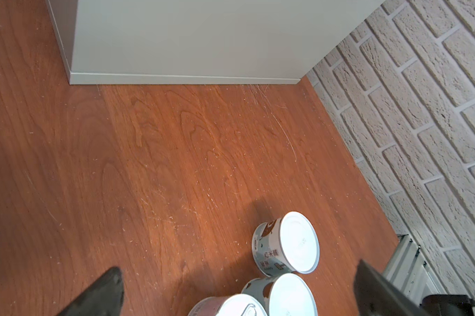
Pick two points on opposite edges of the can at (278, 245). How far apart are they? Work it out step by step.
Real span ≈ 9.6 cm
Opposite edges: (252, 251), (317, 238)
Apparent span = √((317 - 252)² + (251 - 238)²) = 66 px
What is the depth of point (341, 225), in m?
0.496
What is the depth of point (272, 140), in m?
0.491
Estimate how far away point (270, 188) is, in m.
0.423
